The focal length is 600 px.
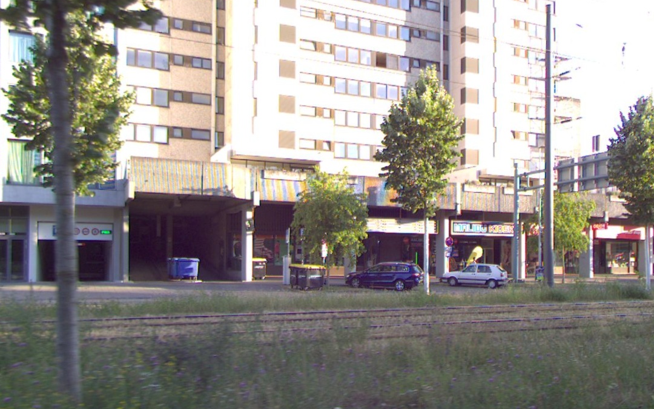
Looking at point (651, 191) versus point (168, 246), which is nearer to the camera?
point (651, 191)

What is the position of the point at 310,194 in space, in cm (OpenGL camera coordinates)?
(-88, 55, -3377)

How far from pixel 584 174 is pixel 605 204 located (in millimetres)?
16497

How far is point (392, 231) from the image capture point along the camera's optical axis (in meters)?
48.0

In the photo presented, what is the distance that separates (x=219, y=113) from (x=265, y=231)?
1143 centimetres

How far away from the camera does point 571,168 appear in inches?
1375

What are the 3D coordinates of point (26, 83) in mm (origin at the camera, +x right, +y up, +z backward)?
(-6653, 2566, -13759)

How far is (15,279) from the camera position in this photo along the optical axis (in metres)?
31.7

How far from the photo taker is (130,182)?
32.1 metres

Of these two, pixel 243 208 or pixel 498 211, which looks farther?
pixel 498 211

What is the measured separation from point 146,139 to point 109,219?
11.6m

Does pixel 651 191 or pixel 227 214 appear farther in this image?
pixel 227 214

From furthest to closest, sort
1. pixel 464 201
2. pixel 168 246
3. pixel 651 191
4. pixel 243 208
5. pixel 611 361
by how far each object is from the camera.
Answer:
pixel 168 246, pixel 464 201, pixel 243 208, pixel 651 191, pixel 611 361

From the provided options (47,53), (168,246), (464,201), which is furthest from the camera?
(168,246)

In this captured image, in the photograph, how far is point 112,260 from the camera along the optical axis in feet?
118

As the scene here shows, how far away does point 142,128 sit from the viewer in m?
47.1

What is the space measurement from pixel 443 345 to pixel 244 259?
103ft

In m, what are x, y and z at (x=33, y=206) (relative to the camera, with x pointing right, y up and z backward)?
(-16.71, -0.19, -34.85)

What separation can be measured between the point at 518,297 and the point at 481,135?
133 feet

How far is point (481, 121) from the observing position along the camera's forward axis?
185ft

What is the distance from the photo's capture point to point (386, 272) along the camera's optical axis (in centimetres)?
3349

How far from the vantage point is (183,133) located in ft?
158

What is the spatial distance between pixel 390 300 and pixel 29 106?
31.8 ft
